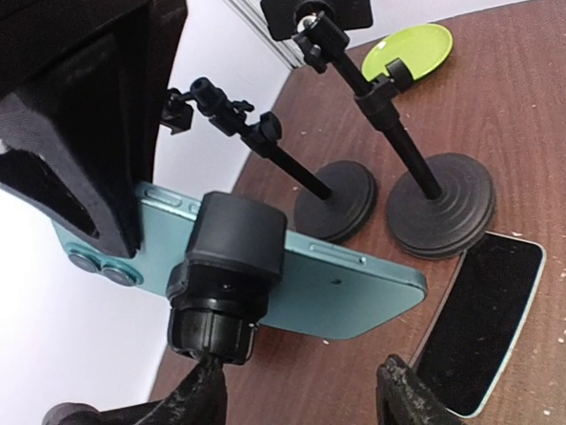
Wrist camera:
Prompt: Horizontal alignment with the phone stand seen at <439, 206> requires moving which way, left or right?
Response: Right

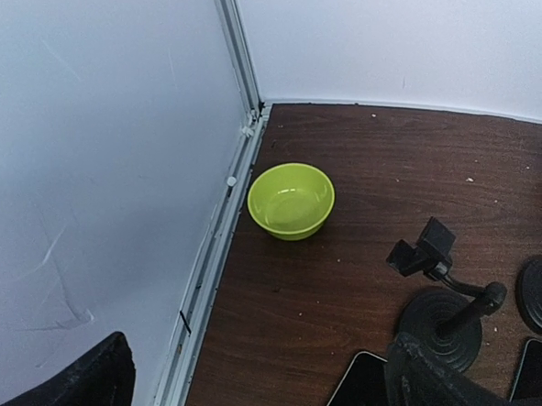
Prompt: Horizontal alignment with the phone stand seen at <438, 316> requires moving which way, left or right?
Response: Right

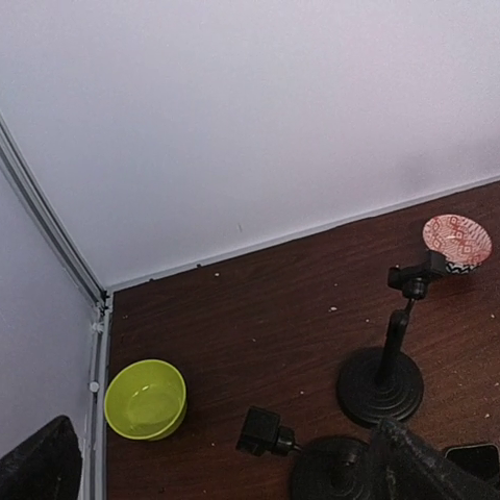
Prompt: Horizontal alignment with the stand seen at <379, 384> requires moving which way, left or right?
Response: Right

